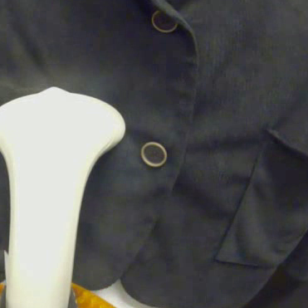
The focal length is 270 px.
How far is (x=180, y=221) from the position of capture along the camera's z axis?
24.0 cm

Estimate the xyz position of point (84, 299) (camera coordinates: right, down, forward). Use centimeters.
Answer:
(-2.8, 8.2, 11.1)

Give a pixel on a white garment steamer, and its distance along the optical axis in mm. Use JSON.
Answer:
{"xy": [41, 235], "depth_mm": 111}

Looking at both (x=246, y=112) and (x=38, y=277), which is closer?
(x=38, y=277)

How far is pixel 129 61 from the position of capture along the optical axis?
0.664 ft

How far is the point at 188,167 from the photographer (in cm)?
22.7

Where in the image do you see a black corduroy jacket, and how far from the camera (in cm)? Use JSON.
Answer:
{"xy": [207, 94], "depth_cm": 20.8}

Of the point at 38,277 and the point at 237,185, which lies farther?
the point at 237,185

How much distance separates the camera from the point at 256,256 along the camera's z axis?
23.2 cm

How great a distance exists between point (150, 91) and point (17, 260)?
16.7 centimetres

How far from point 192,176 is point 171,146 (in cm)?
3.5

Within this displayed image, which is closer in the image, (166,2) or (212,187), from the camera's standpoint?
(166,2)

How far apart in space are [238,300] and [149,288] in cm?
11.5

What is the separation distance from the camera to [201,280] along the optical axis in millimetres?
247

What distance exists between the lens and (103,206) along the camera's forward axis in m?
0.238

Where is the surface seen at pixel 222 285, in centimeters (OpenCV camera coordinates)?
(8.9, 15.0, 24.7)

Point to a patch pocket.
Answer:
(278, 203)

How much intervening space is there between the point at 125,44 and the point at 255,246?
228 mm

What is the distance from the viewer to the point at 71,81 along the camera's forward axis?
0.697ft

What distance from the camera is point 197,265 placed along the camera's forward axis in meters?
0.244
